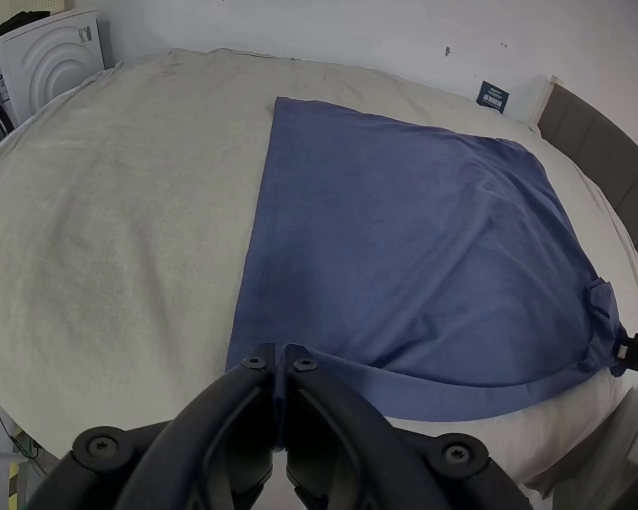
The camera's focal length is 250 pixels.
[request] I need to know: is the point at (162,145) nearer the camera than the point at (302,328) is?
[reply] No
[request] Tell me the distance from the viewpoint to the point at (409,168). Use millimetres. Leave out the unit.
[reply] 318
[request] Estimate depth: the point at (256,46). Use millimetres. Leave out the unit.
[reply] 787
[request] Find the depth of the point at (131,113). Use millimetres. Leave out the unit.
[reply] 321
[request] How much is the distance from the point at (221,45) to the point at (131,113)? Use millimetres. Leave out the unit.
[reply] 783
